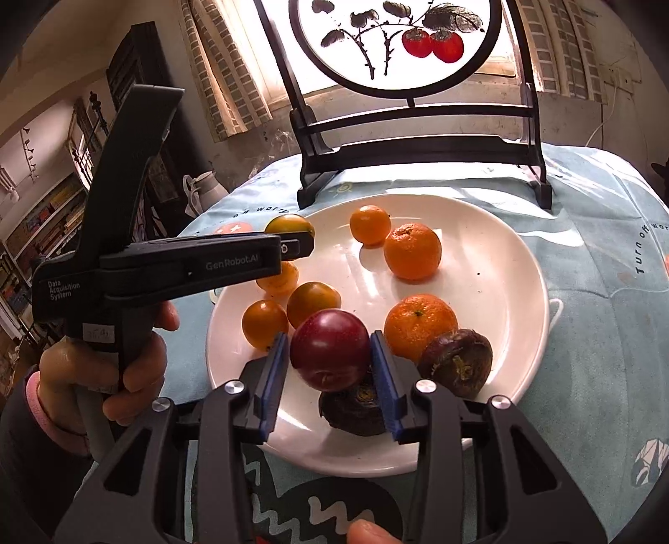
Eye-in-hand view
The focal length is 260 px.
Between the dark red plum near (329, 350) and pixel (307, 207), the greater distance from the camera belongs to pixel (307, 207).
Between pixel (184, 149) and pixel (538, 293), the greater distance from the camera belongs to pixel (184, 149).
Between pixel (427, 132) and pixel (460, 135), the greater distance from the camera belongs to pixel (427, 132).
